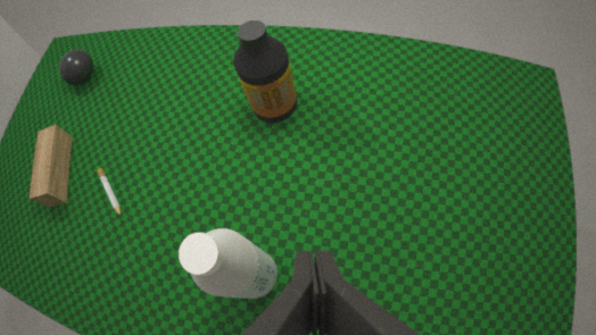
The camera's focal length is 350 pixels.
Input: Give me the range from the camera to the spot at (132, 143).
Output: about 0.473m
Input: From where this photo was taken, how far away is the block seen at (51, 167)?
Output: about 0.429m
Input: How much distance separates the camera from the spot at (176, 159)?
Output: about 0.453m
Input: Estimate how far from the lens the pencil seen at (108, 191) is.
Output: about 0.437m
Input: What depth does the camera see the ball seen at (76, 67) at?
Output: about 0.489m
Input: Give an estimate of the distance between the pencil seen at (108, 191) and the block seen at (51, 167).
Output: about 0.109m
